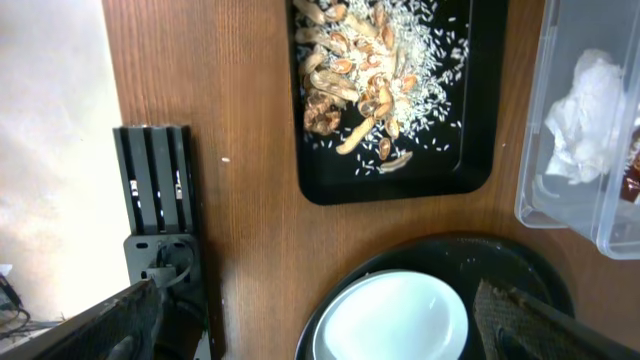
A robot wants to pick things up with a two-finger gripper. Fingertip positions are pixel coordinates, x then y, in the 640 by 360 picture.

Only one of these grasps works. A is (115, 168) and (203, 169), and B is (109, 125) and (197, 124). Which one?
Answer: A

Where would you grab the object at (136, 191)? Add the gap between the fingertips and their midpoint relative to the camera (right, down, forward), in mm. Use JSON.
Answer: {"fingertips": [[116, 177], [205, 174]], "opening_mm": 83, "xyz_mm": [-154, -5, 312]}

